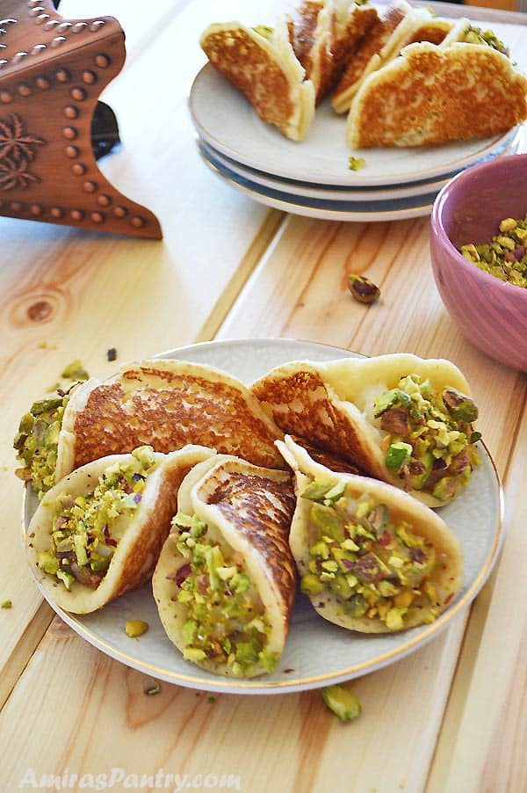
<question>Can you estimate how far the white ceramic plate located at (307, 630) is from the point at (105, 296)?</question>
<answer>0.267 meters</answer>
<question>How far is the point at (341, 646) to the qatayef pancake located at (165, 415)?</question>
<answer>0.125 meters</answer>
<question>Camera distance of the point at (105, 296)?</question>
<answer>0.663 meters</answer>
